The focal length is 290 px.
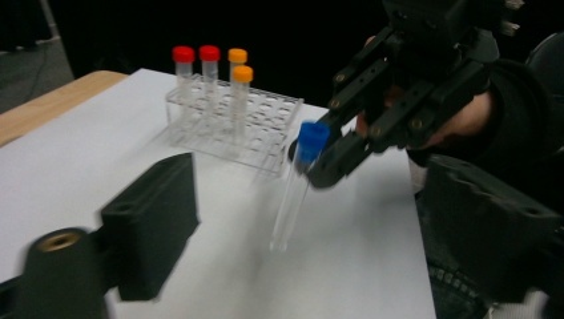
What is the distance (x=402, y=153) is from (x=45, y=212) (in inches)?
17.66

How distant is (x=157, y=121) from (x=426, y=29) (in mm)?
373

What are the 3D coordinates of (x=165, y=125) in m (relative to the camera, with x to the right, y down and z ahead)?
(-0.170, -0.051, 0.422)

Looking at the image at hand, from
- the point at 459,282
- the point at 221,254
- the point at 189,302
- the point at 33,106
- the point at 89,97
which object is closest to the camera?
the point at 189,302

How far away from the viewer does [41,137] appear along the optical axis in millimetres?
366

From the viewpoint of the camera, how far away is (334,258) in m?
0.282

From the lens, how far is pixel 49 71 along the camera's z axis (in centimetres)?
178.3

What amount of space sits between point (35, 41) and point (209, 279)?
261.2cm

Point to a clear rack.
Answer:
(266, 116)

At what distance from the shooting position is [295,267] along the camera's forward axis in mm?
269

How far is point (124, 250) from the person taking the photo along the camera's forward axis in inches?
2.56

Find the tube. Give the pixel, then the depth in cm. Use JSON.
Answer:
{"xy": [293, 193], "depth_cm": 18.4}

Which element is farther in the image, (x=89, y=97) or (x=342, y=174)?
(x=89, y=97)

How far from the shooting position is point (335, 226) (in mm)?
313

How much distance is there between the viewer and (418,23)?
0.169m

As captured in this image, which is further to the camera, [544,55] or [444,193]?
[544,55]

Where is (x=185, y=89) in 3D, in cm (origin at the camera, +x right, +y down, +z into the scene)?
(-11.5, -8.4, 34.3)

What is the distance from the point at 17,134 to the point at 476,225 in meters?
0.526

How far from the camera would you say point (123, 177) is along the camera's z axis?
330 millimetres
